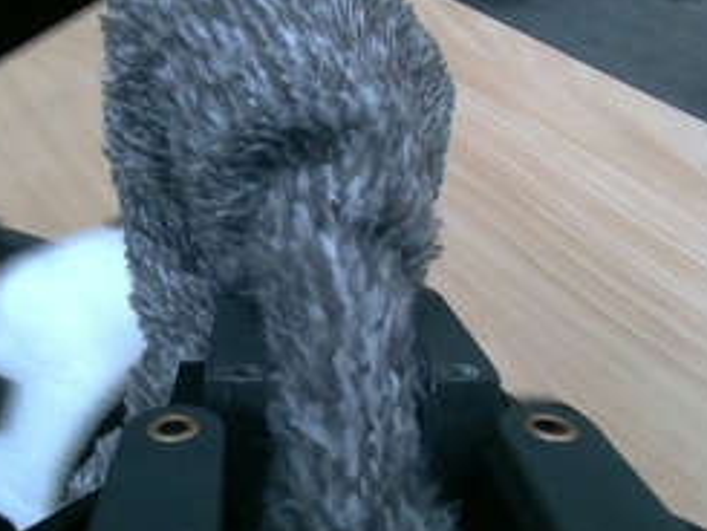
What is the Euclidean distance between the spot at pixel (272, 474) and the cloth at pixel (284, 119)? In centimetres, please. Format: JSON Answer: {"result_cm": 4.7}
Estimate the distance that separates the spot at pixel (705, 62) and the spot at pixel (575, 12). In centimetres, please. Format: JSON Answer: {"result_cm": 27.6}
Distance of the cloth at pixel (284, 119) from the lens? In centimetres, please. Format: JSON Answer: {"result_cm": 8.7}
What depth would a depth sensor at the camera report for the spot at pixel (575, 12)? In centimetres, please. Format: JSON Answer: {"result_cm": 143.4}
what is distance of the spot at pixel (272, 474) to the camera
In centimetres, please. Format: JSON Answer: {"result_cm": 7.5}
